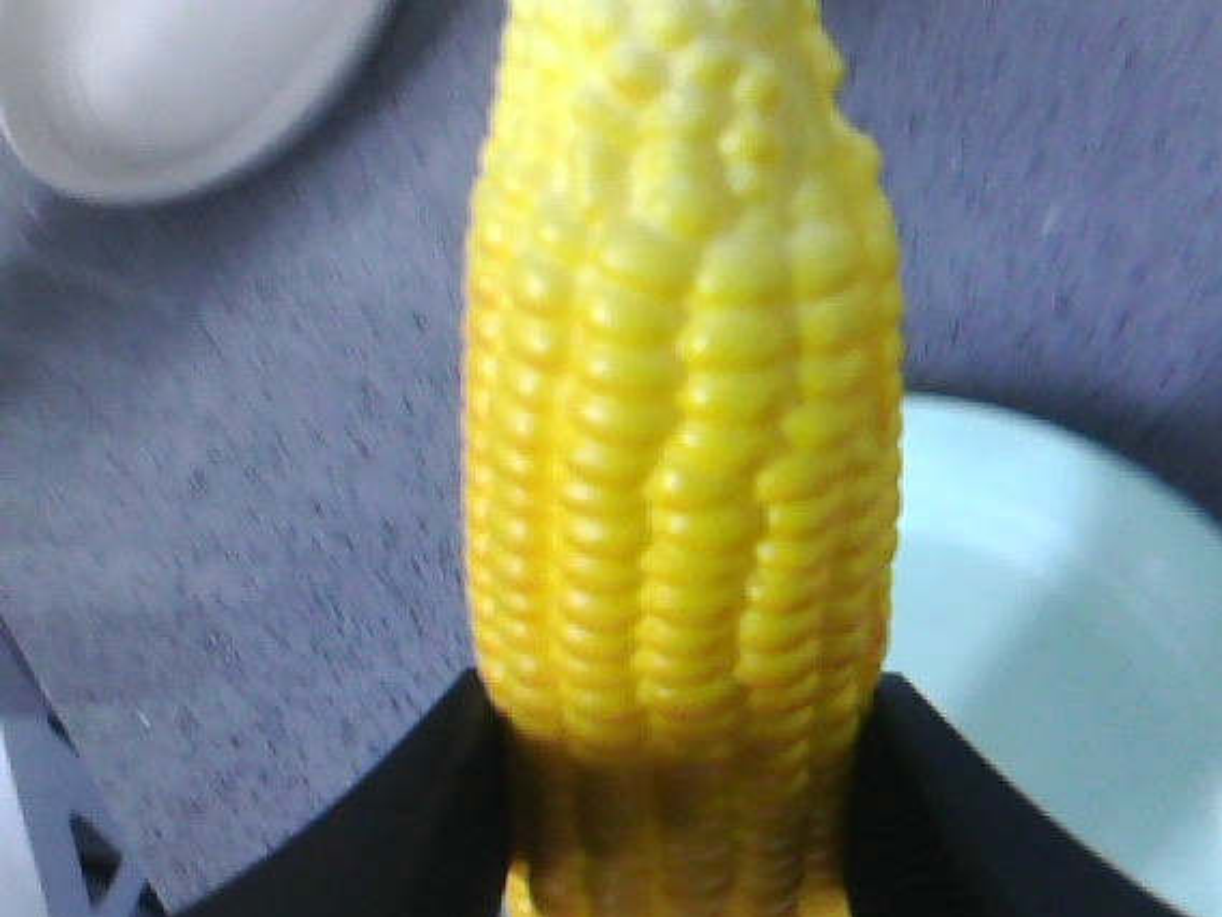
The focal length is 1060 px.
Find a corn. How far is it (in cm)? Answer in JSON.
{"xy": [680, 323], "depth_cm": 7.6}
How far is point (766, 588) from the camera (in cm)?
8.6
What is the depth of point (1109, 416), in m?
0.238
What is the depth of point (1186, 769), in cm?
21.3
